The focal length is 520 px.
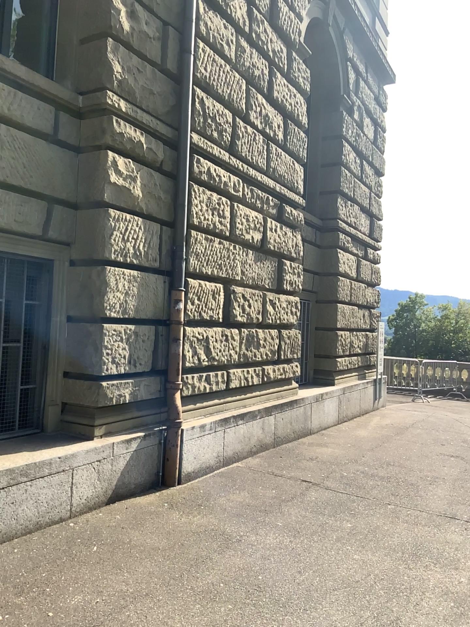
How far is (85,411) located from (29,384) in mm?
530

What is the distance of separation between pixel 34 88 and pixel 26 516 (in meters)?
3.36

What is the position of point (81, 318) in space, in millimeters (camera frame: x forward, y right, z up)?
(4637, -1357, -104)

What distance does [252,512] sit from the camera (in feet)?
14.8

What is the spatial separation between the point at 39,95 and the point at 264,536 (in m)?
4.00

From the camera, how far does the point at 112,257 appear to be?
15.5 ft

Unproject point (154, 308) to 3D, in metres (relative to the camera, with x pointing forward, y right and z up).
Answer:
(5.00, -0.76, -0.02)

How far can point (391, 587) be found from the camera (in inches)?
131

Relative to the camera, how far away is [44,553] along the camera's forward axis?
344 cm

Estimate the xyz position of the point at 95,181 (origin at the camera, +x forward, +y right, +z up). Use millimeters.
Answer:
(4738, -1254, 1134)

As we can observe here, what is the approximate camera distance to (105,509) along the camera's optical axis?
436cm

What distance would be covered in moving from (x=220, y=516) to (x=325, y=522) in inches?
35.1

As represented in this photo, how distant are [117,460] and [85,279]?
1614mm

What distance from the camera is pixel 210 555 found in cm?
363

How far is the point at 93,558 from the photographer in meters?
3.44

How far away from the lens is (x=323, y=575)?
349 cm

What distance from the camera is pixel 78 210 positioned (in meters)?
4.67
